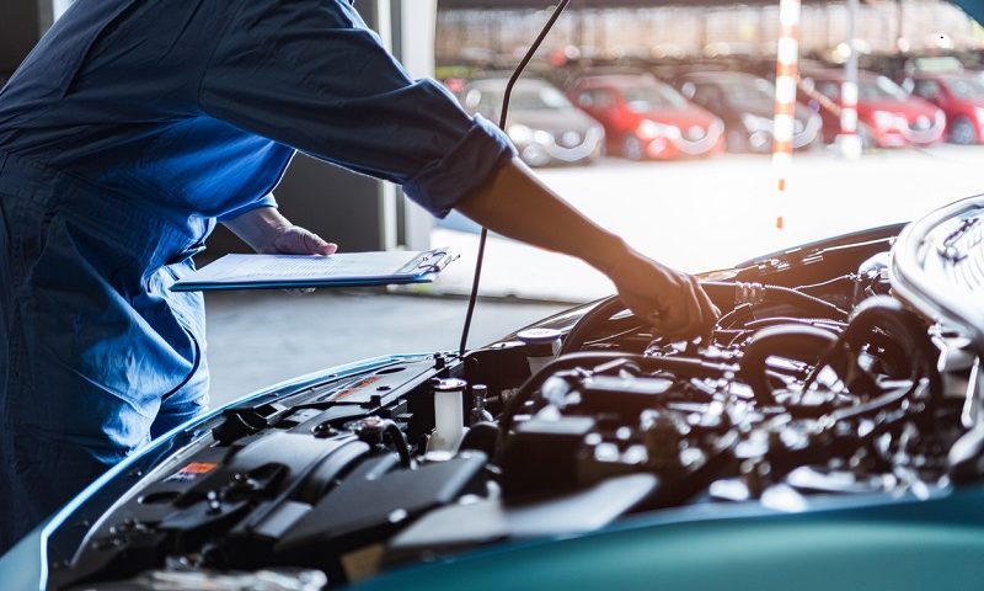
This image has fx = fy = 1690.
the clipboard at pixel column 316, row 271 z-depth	1.8 meters
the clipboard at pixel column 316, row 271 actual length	0.3 meters
